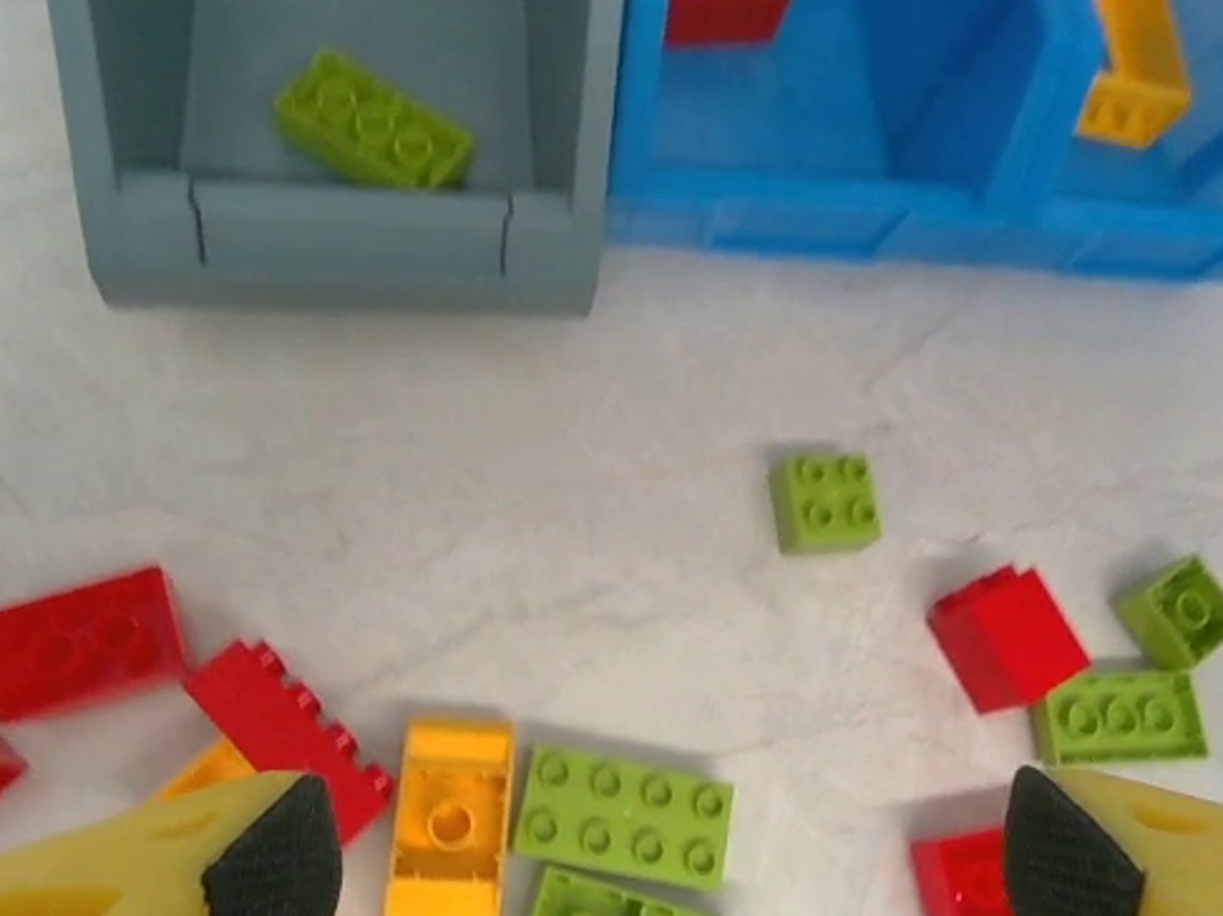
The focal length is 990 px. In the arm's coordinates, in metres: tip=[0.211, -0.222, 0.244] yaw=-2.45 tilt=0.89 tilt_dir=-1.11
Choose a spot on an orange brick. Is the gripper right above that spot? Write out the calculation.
Orange brick: pixel (449, 824)
Where the gripper would land: (465, 853)
Gap right in the picture ≈ -0.006 m
Gap up in the picture ≈ 0.007 m
Picture right, in the arm's axes = (cos(yaw), sin(yaw)) = (cos(-2.45), sin(-2.45)) = (-0.770, -0.638)
Picture up, in the arm's axes = (-sin(yaw), cos(yaw)) = (0.638, -0.770)
Move = gap right × picture right + gap up × picture up = -0.006 × (-0.770, -0.638) + 0.007 × (0.638, -0.770) = (0.009, -0.002) m
Goal = tip + move = (0.211, -0.222) + (0.009, -0.002) = (0.220, -0.224) m
Length of the move = √(0.009² + (-0.002)²) = 0.009 m
Lined up (within 0.02 m)? 0.009 < 0.02, so yes
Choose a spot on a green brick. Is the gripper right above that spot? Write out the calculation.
Green brick: pixel (376, 117)
Where the gripper would land: (465, 853)
Gap right in the picture ≈ -0.050 m
Gap up in the picture ≈ 0.242 m
Picture right, in the arm's axes = (cos(yaw), sin(yaw)) = (cos(-2.45), sin(-2.45)) = (-0.770, -0.638)
Picture up, in the arm's axes = (-sin(yaw), cos(yaw)) = (0.638, -0.770)
Move = gap right × picture right + gap up × picture up = -0.050 × (-0.770, -0.638) + 0.242 × (0.638, -0.770) = (0.193, -0.154) m
Goal = tip + move = (0.211, -0.222) + (0.193, -0.154) = (0.404, -0.376) m
Length of the move = √(0.193² + (-0.154)²) = 0.247 m
Lined up (within 0.02 m)? 0.247 ≥ 0.02, so no
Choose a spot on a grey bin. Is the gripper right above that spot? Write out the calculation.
Grey bin: pixel (351, 247)
Where the gripper would land: (465, 853)
Gap right in the picture ≈ -0.050 m
Gap up in the picture ≈ 0.172 m
Picture right, in the arm's axes = (cos(yaw), sin(yaw)) = (cos(-2.45), sin(-2.45)) = (-0.770, -0.638)
Picture up, in the arm's axes = (-sin(yaw), cos(yaw)) = (0.638, -0.770)
Move = gap right × picture right + gap up × picture up = -0.050 × (-0.770, -0.638) + 0.172 × (0.638, -0.770) = (0.148, -0.101) m
Goal = tip + move = (0.211, -0.222) + (0.148, -0.101) = (0.359, -0.323) m
Length of the move = √(0.148² + (-0.101)²) = 0.179 m
Lined up (within 0.02 m)? 0.179 ≥ 0.02, so no
